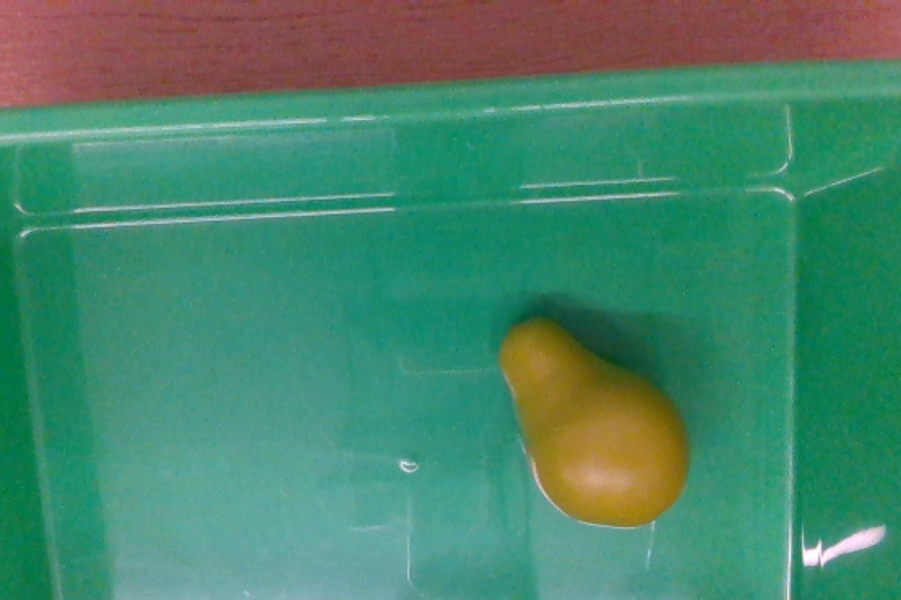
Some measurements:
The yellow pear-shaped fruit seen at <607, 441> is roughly 0.06 metres across.
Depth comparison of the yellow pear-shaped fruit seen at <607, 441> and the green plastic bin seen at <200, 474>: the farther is the green plastic bin.
